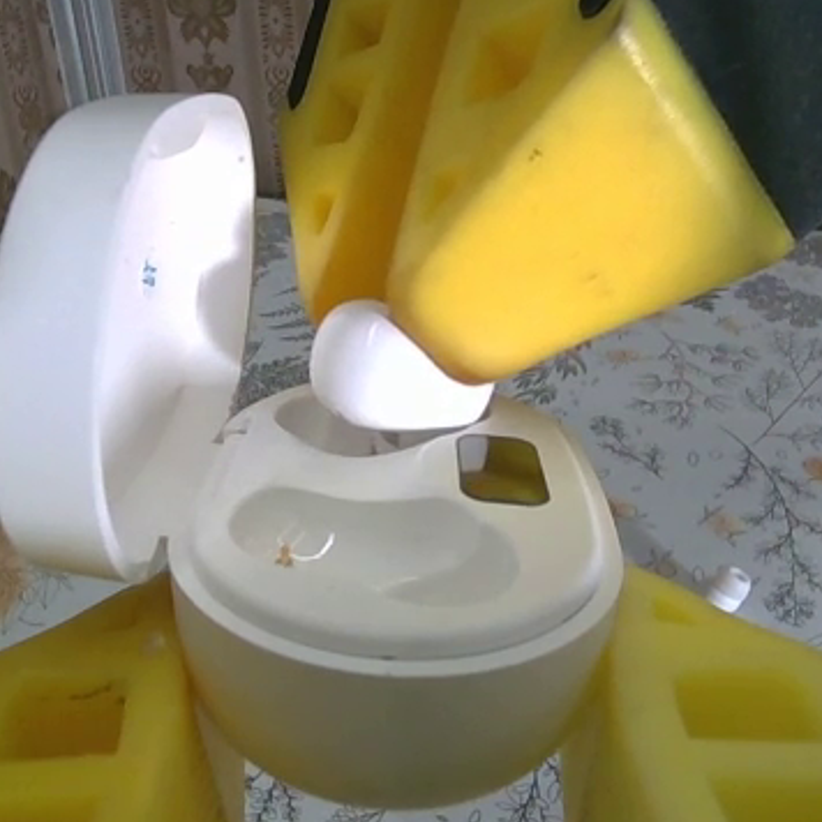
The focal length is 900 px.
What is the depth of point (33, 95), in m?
0.800
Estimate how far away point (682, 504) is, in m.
0.390
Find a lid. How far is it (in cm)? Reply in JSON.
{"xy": [88, 423], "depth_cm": 6.6}
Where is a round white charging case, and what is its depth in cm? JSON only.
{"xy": [395, 596], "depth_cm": 6.9}
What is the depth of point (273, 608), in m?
0.065
